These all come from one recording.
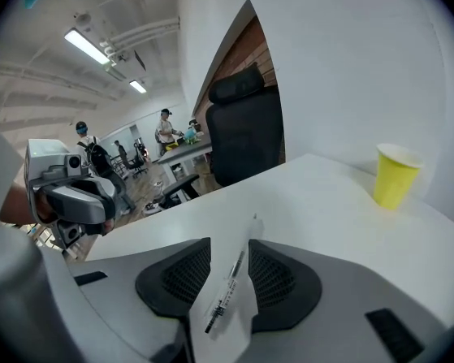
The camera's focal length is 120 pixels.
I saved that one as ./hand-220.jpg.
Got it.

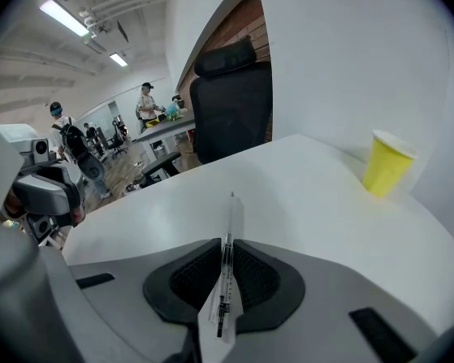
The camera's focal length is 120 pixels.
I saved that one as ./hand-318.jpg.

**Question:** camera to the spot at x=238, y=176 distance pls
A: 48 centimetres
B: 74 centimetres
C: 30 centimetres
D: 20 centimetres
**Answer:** D

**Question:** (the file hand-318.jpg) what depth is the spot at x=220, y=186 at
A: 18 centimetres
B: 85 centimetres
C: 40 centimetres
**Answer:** A

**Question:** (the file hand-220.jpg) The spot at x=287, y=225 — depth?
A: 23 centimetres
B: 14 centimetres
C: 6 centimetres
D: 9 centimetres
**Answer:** B

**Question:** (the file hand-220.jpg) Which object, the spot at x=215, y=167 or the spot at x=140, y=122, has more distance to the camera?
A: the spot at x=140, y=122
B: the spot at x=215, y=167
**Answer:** A

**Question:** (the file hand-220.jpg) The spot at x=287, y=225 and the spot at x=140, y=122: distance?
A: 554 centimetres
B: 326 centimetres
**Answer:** A

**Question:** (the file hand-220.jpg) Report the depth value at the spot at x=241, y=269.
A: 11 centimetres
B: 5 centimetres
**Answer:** A

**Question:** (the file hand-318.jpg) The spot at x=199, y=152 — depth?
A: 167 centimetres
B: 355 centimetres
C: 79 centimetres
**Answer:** C

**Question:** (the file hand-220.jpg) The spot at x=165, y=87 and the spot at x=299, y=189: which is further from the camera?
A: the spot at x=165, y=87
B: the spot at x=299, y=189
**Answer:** A

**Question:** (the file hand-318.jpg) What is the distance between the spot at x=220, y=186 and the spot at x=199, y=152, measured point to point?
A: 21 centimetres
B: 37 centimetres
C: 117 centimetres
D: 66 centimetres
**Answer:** D

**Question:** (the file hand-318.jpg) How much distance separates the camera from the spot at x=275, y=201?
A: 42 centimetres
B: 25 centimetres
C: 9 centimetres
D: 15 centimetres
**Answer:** D

